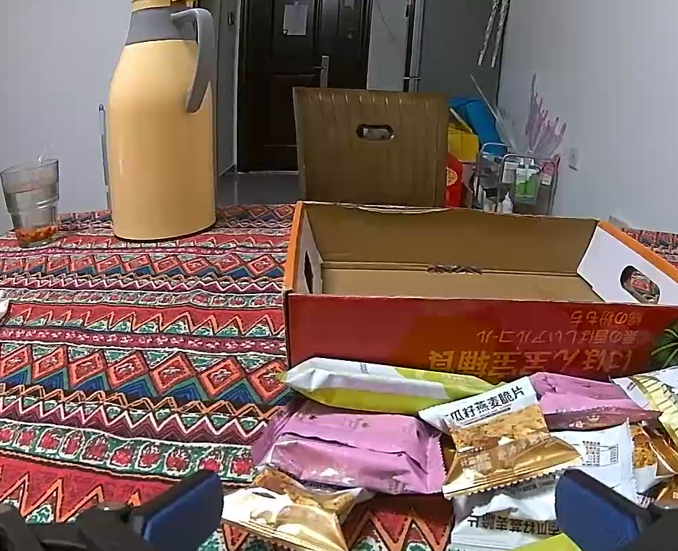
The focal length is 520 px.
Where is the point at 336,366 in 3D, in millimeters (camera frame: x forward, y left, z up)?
(292, 1, -51)

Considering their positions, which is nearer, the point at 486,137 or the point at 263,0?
the point at 486,137

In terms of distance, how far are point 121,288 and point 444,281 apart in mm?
323

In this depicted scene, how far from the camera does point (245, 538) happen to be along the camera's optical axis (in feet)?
0.714

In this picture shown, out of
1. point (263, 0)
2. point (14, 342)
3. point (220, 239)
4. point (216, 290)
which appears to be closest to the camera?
point (14, 342)

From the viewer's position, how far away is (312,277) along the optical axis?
1.457 feet

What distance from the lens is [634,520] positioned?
0.086m

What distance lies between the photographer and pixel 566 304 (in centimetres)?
30.7

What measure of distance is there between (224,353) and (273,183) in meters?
4.114

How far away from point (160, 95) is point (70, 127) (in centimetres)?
251.5

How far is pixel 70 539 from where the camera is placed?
0.079 meters

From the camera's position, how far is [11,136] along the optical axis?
2.594 metres

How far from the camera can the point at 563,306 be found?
307 millimetres

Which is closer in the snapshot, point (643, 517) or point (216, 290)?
point (643, 517)

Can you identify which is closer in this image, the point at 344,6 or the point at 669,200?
the point at 669,200

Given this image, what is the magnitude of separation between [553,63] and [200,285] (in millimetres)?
2183

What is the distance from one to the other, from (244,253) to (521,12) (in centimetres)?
267.7

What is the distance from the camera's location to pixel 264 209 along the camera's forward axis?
2.464 feet

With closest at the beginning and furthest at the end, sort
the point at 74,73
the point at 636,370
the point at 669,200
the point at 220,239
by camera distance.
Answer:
the point at 636,370, the point at 220,239, the point at 669,200, the point at 74,73

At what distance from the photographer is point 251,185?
4.266m

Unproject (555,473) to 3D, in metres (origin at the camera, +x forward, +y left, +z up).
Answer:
(0.203, -0.095, -0.086)

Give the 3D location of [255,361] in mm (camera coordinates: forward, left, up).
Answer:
(367, 60, -60)

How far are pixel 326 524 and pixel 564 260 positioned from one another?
0.449 meters
